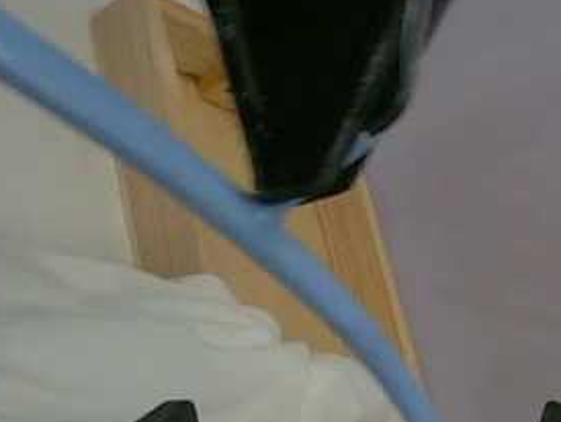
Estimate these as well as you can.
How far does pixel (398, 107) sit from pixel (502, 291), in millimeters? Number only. 604
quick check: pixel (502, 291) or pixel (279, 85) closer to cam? pixel (279, 85)
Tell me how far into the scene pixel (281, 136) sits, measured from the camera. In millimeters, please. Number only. 136
